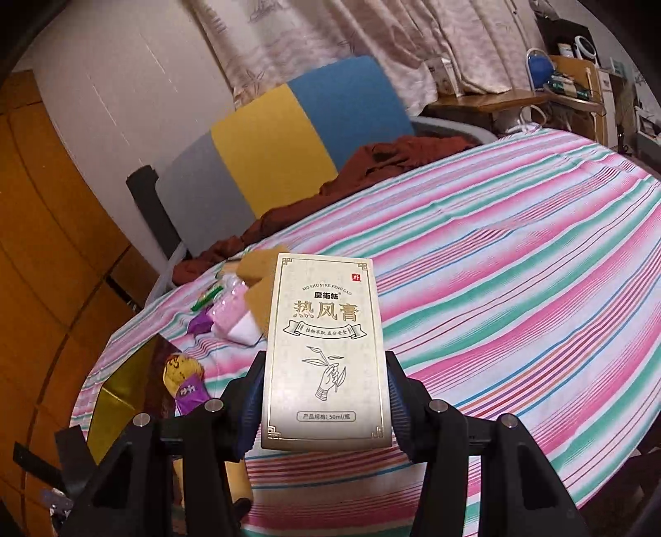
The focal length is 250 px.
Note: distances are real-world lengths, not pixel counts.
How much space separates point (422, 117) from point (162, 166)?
4.173 feet

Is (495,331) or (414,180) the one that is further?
(414,180)

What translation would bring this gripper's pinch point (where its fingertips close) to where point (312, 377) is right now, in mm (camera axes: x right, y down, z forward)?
(-6, 0, -32)

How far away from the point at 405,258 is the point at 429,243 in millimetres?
38

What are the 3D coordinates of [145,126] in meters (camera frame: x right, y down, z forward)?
(-0.928, -0.836, 0.862)

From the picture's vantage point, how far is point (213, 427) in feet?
0.215

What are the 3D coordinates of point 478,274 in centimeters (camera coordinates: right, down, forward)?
(15.9, -1.3, 22.8)

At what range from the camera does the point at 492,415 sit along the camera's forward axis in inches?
5.28

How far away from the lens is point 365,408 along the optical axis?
9.1 cm

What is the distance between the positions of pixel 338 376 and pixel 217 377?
0.253m

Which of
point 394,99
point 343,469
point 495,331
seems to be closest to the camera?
point 343,469

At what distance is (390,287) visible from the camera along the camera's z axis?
0.274 metres

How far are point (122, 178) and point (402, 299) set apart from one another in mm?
1561

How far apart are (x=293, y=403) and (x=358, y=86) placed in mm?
1087

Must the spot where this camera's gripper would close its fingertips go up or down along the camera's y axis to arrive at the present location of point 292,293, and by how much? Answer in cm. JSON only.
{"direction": "up", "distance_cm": 3.4}

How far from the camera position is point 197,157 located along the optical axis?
34.37 inches

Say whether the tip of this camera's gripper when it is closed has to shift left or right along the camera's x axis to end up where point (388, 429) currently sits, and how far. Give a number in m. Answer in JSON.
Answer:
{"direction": "right", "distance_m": 0.024}

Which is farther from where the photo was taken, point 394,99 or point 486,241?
point 394,99

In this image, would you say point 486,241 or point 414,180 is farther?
point 414,180

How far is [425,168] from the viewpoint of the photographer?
17.47 inches

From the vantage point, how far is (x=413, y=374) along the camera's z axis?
0.190 metres

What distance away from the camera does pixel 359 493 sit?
13.7 centimetres

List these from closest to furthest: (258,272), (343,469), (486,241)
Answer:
(343,469) → (486,241) → (258,272)

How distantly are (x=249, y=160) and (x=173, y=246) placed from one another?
24.04 inches

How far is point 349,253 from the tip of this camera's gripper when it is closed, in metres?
0.242

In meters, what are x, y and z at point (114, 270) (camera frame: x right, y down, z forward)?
(-1.146, -0.090, 1.025)

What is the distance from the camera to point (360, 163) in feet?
1.948
